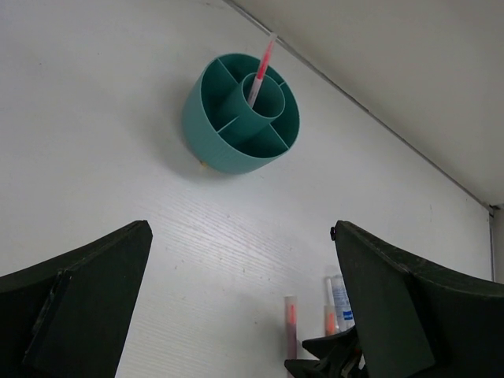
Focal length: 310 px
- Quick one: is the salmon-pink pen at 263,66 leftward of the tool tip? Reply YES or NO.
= NO
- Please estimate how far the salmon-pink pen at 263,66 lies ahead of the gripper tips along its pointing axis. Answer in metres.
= 0.265
